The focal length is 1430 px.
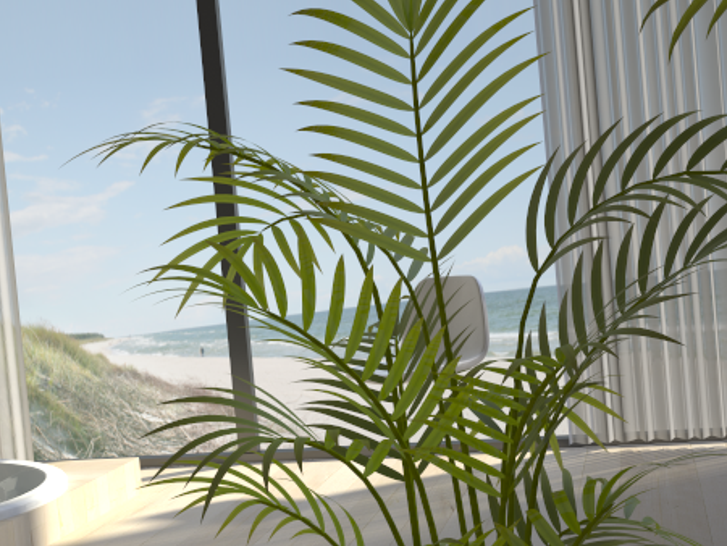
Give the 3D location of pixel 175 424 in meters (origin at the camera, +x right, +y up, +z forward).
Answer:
(-0.20, -0.16, 1.49)

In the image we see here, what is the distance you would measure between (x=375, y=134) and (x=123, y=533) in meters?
11.6

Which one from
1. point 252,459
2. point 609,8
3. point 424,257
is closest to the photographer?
point 424,257

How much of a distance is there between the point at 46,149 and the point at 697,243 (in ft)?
46.1

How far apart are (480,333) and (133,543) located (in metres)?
1.45

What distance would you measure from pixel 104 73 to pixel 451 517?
11881 millimetres

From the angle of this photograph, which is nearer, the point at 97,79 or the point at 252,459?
the point at 252,459

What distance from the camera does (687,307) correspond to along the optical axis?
5.14 m

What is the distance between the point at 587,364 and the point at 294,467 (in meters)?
3.88

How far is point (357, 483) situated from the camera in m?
4.91

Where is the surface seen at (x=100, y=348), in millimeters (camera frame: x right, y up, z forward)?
(-2846, -815, 15326)

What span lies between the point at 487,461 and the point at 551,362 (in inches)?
152

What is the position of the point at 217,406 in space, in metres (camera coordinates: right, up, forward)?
(-1.61, -1.47, 15.66)

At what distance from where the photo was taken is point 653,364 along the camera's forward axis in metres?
5.18

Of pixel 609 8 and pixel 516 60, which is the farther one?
pixel 516 60

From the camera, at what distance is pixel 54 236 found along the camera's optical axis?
49.7ft

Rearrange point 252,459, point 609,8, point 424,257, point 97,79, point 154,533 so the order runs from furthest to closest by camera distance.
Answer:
point 97,79 → point 252,459 → point 609,8 → point 154,533 → point 424,257

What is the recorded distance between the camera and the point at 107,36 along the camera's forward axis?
1535 cm

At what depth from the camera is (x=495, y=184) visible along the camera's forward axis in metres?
15.6

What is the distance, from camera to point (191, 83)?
613 inches

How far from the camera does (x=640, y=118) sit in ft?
16.8

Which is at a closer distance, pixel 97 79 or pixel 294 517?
pixel 294 517

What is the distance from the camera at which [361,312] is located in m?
1.51
